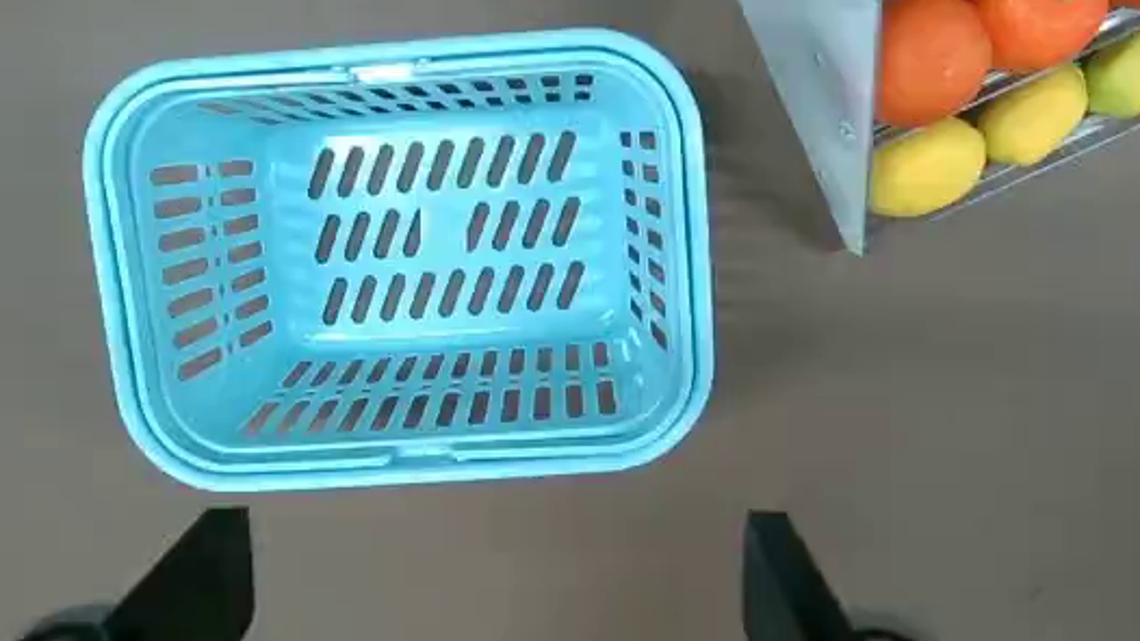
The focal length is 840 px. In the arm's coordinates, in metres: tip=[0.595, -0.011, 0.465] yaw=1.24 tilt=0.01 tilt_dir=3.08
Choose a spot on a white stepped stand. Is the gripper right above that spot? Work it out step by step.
White stepped stand: pixel (792, 22)
Spot straight below the gripper: (549, 249)
Gap right in the image ≈ 0.148 m
Gap up in the image ≈ 0.145 m
Image right, in the arm's axes = (cos(yaw), sin(yaw)) = (cos(1.24), sin(1.24)) = (0.325, 0.946)
Image up, in the arm's axes = (-sin(yaw), cos(yaw)) = (-0.946, 0.325)
Move = gap right × image right + gap up × image up = 0.148 × (0.325, 0.946) + 0.145 × (-0.946, 0.325) = (-0.089, 0.187) m
New position = tip + move = (0.595, -0.011) + (-0.089, 0.187) = (0.506, 0.176) m
Length of the move = √((-0.089)² + 0.187²) = 0.207 m
Lined up (within 0.02 m)? 0.207 ≥ 0.02, so no
